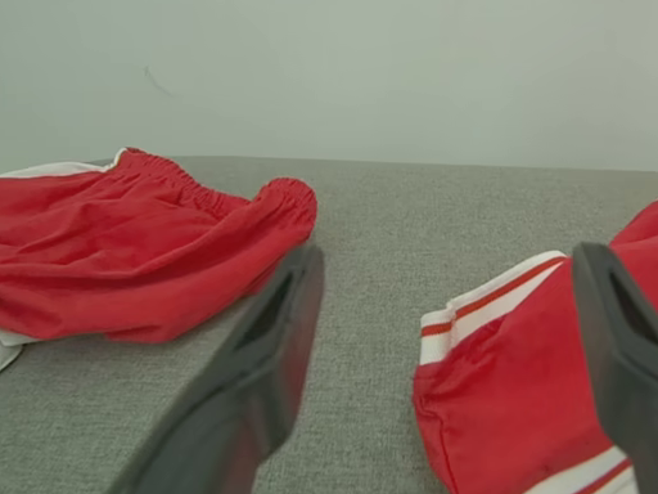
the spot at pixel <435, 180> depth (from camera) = 44.3 centimetres
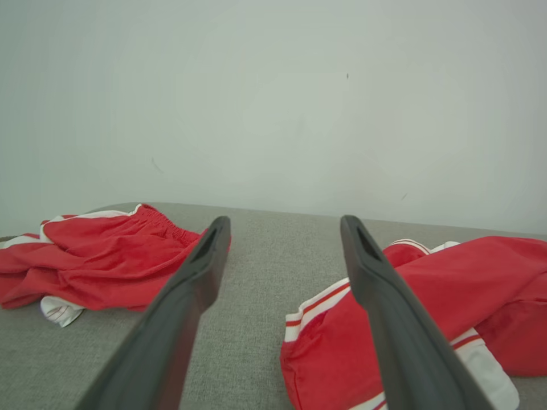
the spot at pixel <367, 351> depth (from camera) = 19.3 centimetres
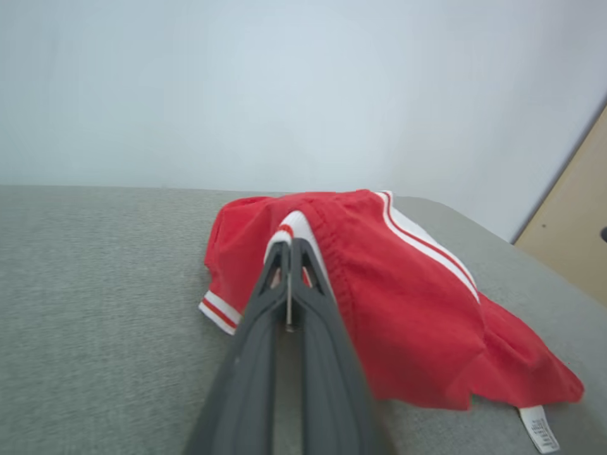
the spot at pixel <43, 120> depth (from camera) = 38.0 centimetres
